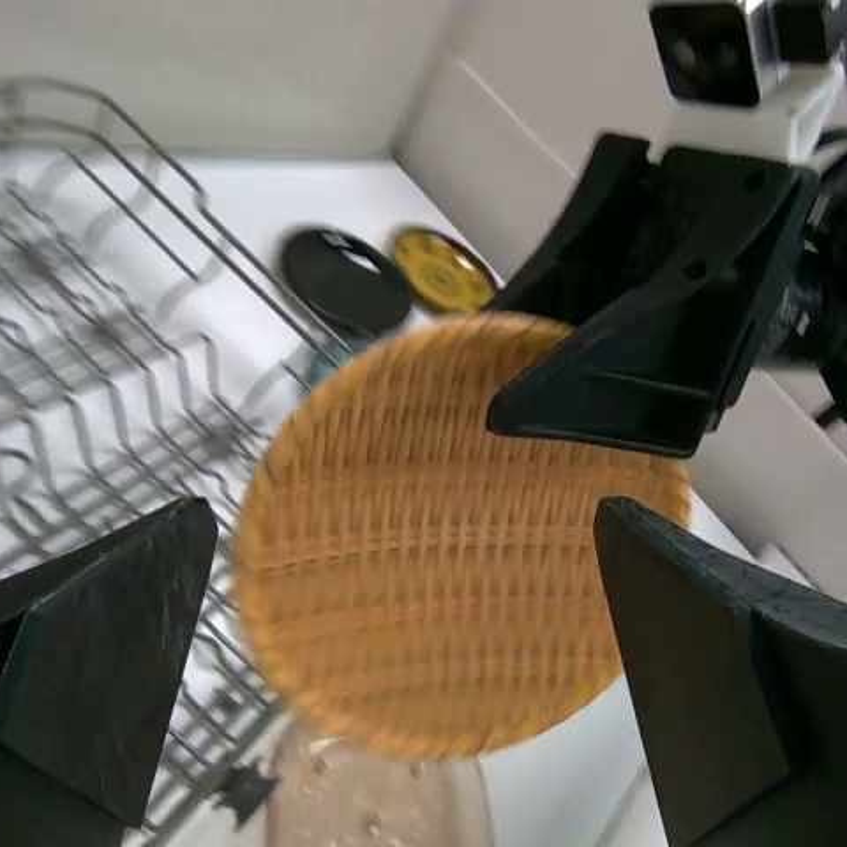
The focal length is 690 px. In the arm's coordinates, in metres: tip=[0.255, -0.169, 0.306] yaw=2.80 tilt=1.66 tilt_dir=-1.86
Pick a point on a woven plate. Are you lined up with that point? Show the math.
Woven plate: pixel (420, 600)
Where the gripper would land, going straight down: (128, 840)
Error right in the image ~ 0.048 m
Error up in the image ~ 0.035 m
Image right, in the arm's axes = (cos(yaw), sin(yaw)) = (cos(2.80), sin(2.80)) = (-0.942, 0.335)
Image up, in the arm's axes = (-sin(yaw), cos(yaw)) = (-0.335, -0.942)
Move = error right * image right + error up * image up = 0.048 * (-0.942, 0.335) + 0.035 * (-0.335, -0.942) = (-0.057, -0.017) m
Target = tip + move = (0.255, -0.169) + (-0.057, -0.017) = (0.198, -0.186) m
Length of the move = sqrt((-0.057)**2 + (-0.017)**2) = 0.059 m
Lined up (within 0.02 m)? 0.059 >= 0.02, so no
